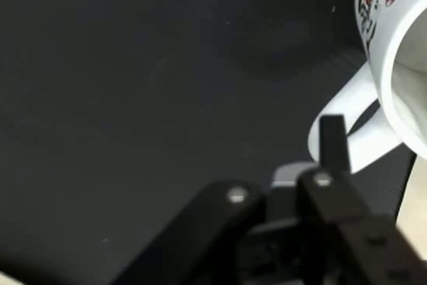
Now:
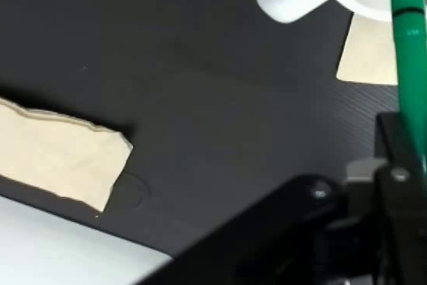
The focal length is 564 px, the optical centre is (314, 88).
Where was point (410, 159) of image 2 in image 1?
on the gripper
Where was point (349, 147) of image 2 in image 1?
out of view
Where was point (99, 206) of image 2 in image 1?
out of view
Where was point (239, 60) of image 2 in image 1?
hidden
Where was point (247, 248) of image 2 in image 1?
on the gripper
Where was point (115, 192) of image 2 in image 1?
out of view
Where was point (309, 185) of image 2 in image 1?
on the gripper
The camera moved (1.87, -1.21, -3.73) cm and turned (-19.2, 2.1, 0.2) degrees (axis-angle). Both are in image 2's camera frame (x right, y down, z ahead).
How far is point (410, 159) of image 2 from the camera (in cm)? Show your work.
Same point in image 1: it moves with the camera, so can't triangulate
Depth ≈ 13.6 cm
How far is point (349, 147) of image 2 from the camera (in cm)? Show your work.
Same point in image 1: out of view, so can't triangulate
Depth ≈ 50.7 cm
